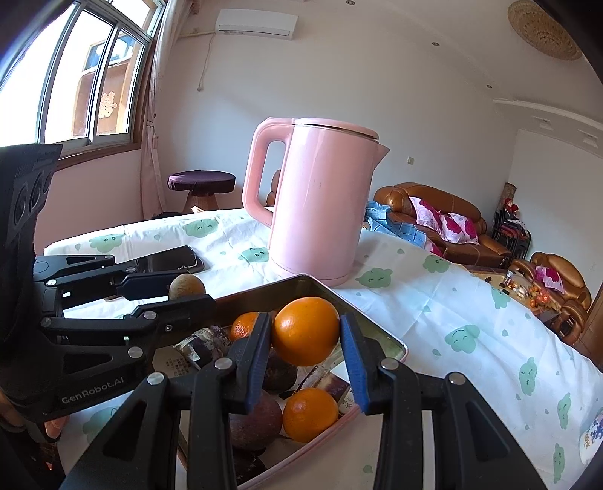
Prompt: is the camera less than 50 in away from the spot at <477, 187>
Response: no

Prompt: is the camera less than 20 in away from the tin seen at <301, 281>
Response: yes

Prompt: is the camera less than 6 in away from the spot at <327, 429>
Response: yes

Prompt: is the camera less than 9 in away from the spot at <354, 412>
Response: yes

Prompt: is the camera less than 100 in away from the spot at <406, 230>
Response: yes

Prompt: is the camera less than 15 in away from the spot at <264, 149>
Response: yes

